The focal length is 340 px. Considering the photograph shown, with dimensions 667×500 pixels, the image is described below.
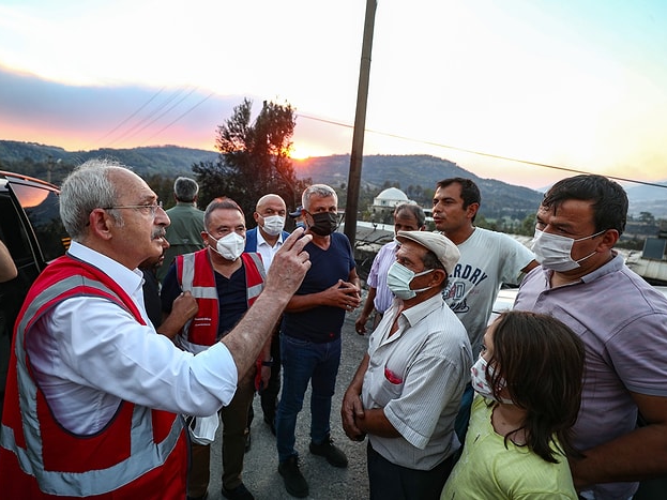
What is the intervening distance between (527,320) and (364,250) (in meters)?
13.1

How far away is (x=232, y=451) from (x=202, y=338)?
2.84ft

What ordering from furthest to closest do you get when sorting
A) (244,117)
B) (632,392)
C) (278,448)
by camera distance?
(244,117) > (278,448) > (632,392)

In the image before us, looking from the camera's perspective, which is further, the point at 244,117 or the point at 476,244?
the point at 244,117

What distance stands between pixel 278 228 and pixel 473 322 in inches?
84.3

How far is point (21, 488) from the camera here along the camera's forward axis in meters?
1.13

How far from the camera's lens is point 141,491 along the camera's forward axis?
3.82 ft

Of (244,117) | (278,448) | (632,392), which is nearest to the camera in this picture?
(632,392)

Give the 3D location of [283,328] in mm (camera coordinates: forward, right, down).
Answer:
(2816, -424, 653)

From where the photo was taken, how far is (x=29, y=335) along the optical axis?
1.02m

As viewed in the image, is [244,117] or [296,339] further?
[244,117]

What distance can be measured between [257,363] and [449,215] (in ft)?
6.33

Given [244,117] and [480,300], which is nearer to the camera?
[480,300]

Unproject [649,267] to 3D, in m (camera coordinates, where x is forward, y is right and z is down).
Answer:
(11.42, 10.18, 0.55)

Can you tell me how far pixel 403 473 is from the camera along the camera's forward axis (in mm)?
1746

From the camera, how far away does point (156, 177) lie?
132 feet

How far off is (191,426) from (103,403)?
1218mm

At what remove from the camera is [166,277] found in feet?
7.74

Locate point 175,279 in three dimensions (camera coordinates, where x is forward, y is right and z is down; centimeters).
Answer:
(232, -111, 21)

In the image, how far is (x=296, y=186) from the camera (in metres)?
27.5

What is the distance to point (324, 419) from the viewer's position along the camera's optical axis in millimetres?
2880

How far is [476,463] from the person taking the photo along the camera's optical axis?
52.8 inches

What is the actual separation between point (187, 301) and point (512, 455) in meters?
1.81
